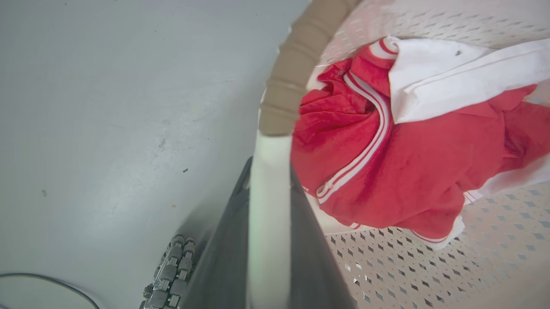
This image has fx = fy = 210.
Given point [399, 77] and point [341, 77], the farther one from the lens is point [341, 77].
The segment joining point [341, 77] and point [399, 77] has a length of 5 cm.
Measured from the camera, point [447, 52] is 17 cm away.
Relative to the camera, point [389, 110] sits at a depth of 19 cm.
